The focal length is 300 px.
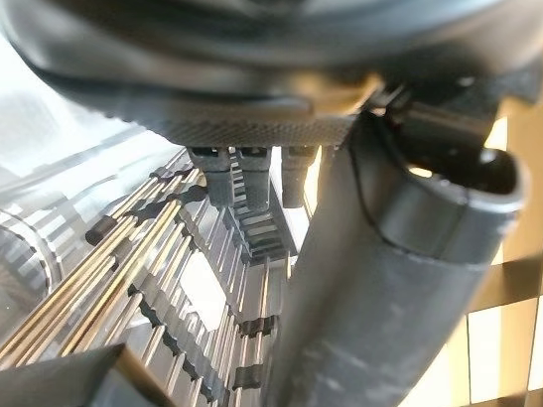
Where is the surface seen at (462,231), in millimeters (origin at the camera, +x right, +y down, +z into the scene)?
(29, 4, 44)

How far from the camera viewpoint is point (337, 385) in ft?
0.201

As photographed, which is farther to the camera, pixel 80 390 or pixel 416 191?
pixel 80 390

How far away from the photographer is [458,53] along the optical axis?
0.050 metres

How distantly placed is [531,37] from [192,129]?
0.067 meters

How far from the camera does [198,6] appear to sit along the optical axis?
0.149ft

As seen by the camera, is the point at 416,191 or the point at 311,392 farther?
the point at 311,392

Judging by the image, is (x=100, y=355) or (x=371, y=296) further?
(x=100, y=355)

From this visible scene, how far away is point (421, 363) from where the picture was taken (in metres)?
0.057

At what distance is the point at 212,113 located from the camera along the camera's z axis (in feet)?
0.213

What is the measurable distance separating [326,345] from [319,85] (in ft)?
0.164

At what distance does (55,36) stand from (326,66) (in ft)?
0.138

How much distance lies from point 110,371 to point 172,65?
0.223 feet

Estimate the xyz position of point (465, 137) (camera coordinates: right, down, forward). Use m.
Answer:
(0.038, -0.013, 0.058)

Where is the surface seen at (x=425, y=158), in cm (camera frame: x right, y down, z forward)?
(3.2, -0.9, 6.2)

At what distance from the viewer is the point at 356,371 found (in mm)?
58

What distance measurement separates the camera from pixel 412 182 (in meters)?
0.045

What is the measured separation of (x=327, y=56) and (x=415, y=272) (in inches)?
1.50

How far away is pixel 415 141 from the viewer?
0.060m

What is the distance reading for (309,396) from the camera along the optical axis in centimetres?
6.5

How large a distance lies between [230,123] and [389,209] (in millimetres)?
41
